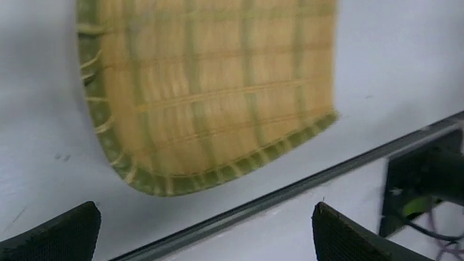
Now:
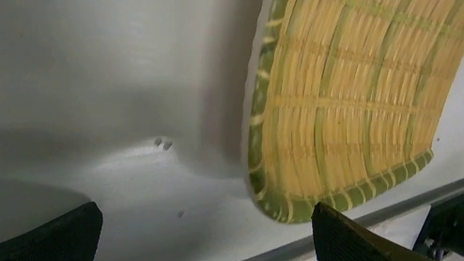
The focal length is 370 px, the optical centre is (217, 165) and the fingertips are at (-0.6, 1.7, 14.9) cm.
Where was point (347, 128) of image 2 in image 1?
[230, 111]
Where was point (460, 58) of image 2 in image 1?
[333, 29]
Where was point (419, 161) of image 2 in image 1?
[319, 124]
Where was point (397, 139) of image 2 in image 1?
[288, 109]
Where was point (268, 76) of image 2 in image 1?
[103, 99]
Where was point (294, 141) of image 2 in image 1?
[173, 133]
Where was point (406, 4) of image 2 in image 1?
[249, 3]
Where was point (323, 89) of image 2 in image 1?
[193, 87]
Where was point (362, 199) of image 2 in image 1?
[252, 167]
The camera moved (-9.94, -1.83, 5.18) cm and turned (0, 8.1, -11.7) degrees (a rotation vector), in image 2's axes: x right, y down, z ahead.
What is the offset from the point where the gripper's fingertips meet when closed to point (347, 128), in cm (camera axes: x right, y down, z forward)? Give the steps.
Same point in image 1: (230, 111)
Lens distortion: small
Corrected for the turn = (230, 111) rotated by (0, -8.1, 11.7) degrees = (189, 109)
Parallax in x = 189 - 347 = -158 px
Pixels from centre = 189 - 217 = -28 px
Depth = (focal length · move right - pixels from centre · move ahead) / parallax = (370 · (-9.94) - (-28) · 5.18) / (-158) = (-3677.8 - (-145.04)) / (-158) = -3532.76 / (-158) = 22.4 cm
Right of the camera = (x - centre x) · depth / focal length = (347 - 217) · 22.4 / 370 = 7.9 cm
Down from the camera = (y - centre y) · depth / focal length = (128 - 165) · 22.4 / 370 = -2.2 cm
From the fingertips = (right, down, depth) - fingertips = (7.9, -2.2, 22.4) - (-0.6, 1.7, 14.9) = (8.5, -3.9, 7.5) cm
If I closed now, would that point be between the fingertips? no
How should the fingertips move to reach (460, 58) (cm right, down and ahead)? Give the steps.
Same point in image 1: (333, 29)
Lens distortion: small
Corrected for the turn = (333, 29) rotated by (0, -8.1, 11.7) degrees = (302, 54)
Parallax in x = 302 - 460 = -158 px
Pixels from centre = 302 - 217 = 85 px
Depth = (focal length · move right - pixels from centre · move ahead) / parallax = (370 · (-9.94) - 85 · 5.18) / (-158) = (-3677.8 - 440.3) / (-158) = -4118.1 / (-158) = 26.1 cm
Right of the camera ≈ 17.4 cm
Down from the camera ≈ -7.7 cm
From the fingertips = (right, down, depth) - fingertips = (17.4, -7.7, 26.1) - (-0.6, 1.7, 14.9) = (18.0, -9.4, 11.2) cm
If I closed now, would that point be between the fingertips? no
